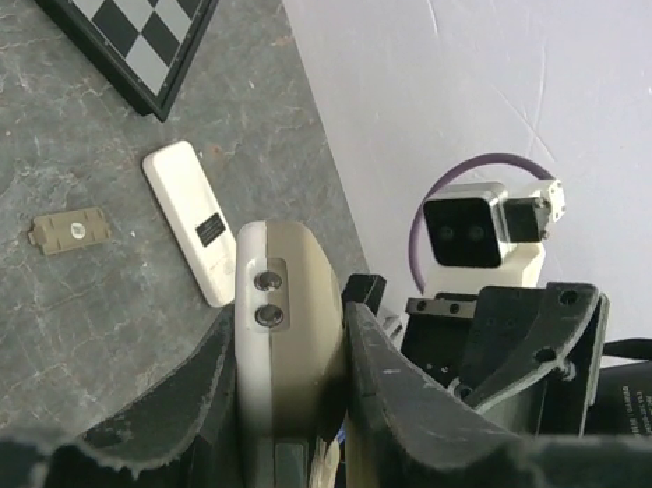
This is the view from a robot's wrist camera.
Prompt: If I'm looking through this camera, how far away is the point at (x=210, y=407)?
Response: 3.3 in

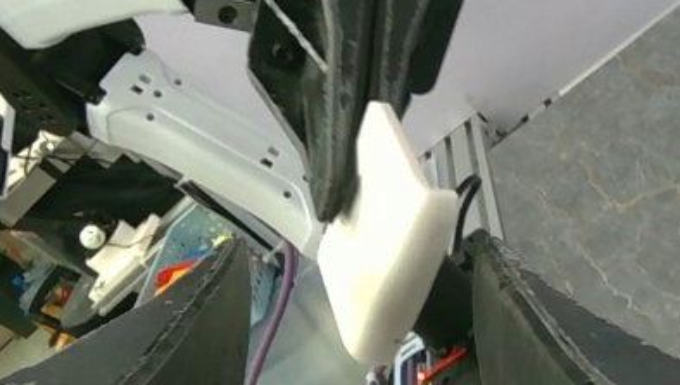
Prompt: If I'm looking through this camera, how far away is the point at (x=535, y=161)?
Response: 26.8 in

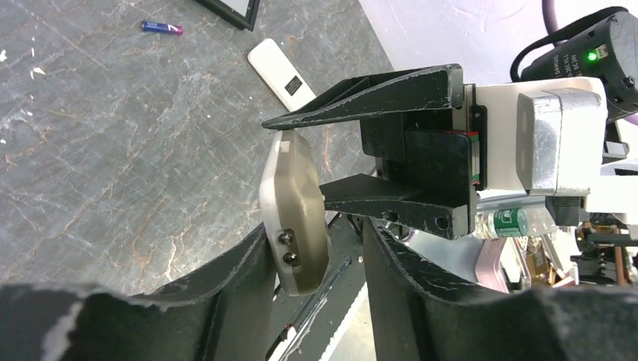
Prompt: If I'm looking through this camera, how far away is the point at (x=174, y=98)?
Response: 14.7 in

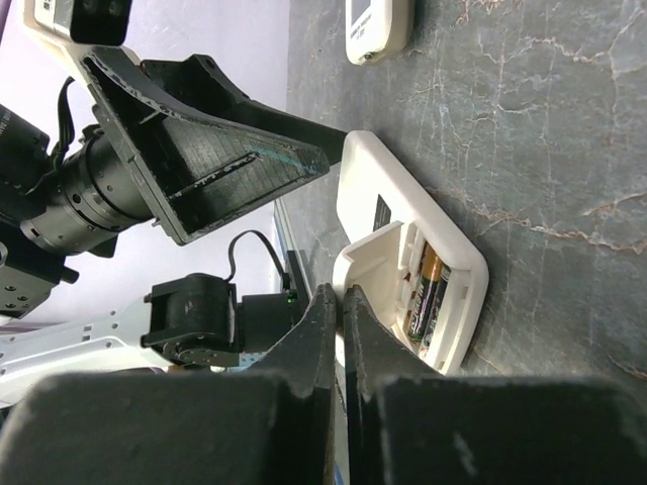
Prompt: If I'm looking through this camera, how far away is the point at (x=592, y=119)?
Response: 3.8 in

